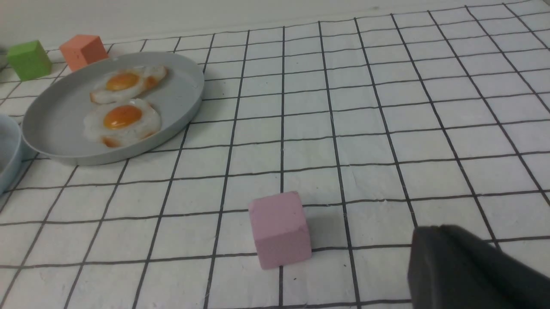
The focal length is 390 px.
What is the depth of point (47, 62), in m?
0.509
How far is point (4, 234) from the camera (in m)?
0.311
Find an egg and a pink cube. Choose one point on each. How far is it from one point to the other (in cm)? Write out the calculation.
Egg: pixel (121, 122), depth ≈ 39.0 cm
Pink cube: pixel (277, 217), depth ≈ 24.7 cm
Difference across the image ≈ 17.4 cm
Depth difference = 39.0 - 24.7 = 14.3 cm
Distance = sqrt(difference across the image^2 + depth difference^2) = sqrt(17.4^2 + 14.3^2) = 22.5 cm
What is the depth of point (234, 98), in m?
0.421
